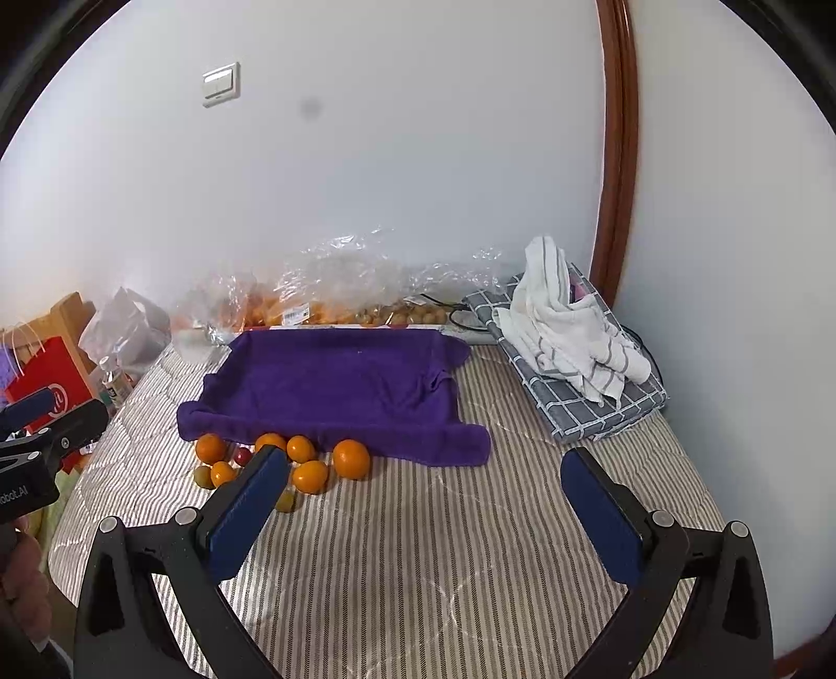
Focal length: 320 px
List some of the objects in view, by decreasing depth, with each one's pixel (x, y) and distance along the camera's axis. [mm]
1. clear plastic bag: [353, 279], 569 mm
2. clear plastic bag: [219, 306], 527 mm
3. purple towel: [393, 392], 427 mm
4. white towel: [575, 343], 392 mm
5. gray checkered cushion: [570, 417], 356 mm
6. orange fruit: [300, 449], 324 mm
7. red fruit: [243, 455], 316 mm
8. orange fruit: [210, 448], 308 mm
9. orange fruit: [351, 459], 307 mm
10. orange fruit: [311, 477], 296 mm
11. orange fruit: [221, 472], 284 mm
12. green fruit: [201, 477], 281 mm
13. green fruit: [285, 503], 279 mm

